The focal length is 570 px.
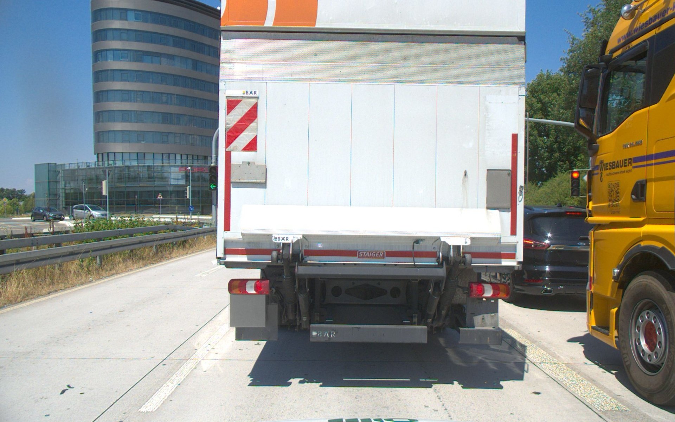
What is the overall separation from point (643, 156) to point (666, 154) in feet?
1.21

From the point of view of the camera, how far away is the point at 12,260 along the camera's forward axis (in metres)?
9.62

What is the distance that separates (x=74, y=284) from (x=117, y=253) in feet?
15.3

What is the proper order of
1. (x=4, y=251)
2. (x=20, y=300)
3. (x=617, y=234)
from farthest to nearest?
(x=4, y=251)
(x=20, y=300)
(x=617, y=234)

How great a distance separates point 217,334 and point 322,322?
7.72ft

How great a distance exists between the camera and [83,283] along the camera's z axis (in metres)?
11.3

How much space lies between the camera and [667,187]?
15.2 feet

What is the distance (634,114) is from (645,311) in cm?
170

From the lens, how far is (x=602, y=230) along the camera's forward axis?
573cm

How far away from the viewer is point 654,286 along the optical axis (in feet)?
15.5

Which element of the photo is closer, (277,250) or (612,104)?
(277,250)

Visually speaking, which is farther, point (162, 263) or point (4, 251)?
point (162, 263)

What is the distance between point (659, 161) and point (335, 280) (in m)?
2.90

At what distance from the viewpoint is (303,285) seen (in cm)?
686

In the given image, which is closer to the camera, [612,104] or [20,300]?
[612,104]

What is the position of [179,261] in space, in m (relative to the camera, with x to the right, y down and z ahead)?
(-4.70, 1.47, 16.33)

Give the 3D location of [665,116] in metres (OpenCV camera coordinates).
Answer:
(2.66, -0.72, 4.69)

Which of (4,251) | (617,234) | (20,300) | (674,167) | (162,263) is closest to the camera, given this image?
(674,167)

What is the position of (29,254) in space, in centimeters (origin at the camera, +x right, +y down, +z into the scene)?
(-561, 79, 1015)

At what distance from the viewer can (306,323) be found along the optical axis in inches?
198

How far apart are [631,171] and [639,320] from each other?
4.16ft

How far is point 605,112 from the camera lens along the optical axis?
5.84m

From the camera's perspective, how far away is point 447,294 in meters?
5.82
